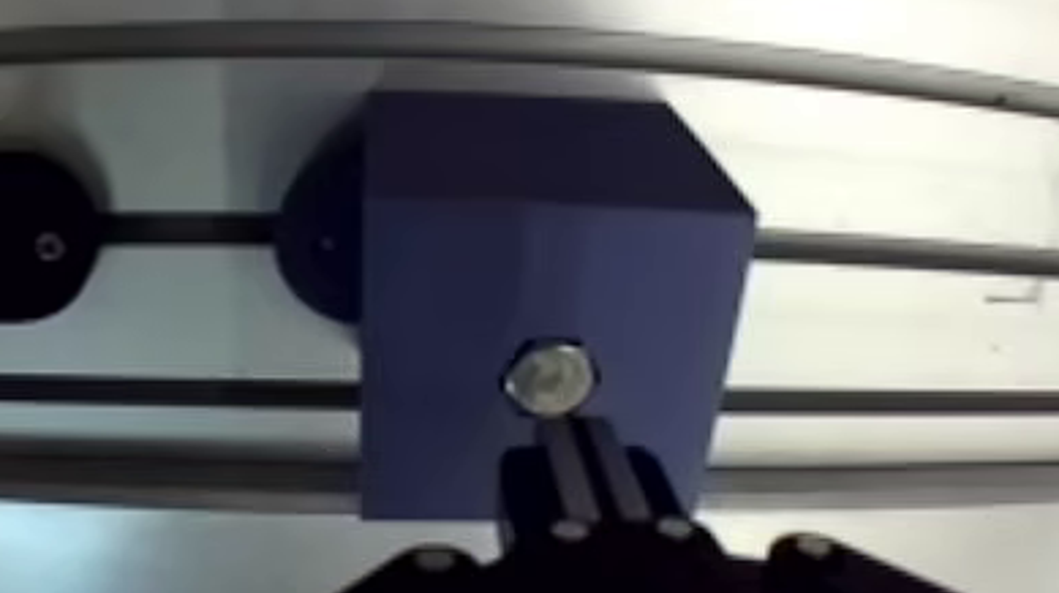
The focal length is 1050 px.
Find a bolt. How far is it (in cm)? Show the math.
Location: (551, 379)
Opposite edges: (522, 406), (582, 347)
Apparent size = √((582 − 522)² + (406 − 347)²) = 84 px
Physical size ≈ 1.7 cm
Depth = focal length × physical size ÷ apparent size = 1050 × 1.7 ÷ 84 = 21.2 cm
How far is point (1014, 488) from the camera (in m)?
0.304
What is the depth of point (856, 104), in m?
0.245
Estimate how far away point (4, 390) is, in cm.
29.2
